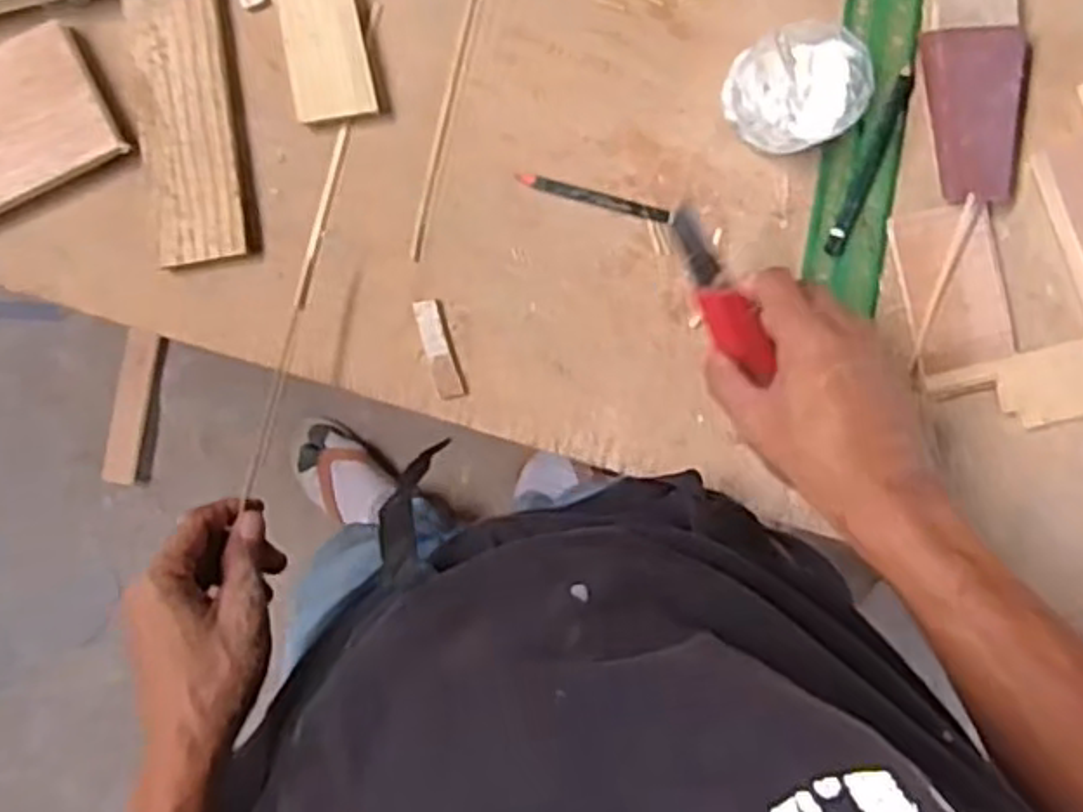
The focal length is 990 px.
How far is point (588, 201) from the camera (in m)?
0.58
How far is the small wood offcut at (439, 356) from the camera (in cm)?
58.1
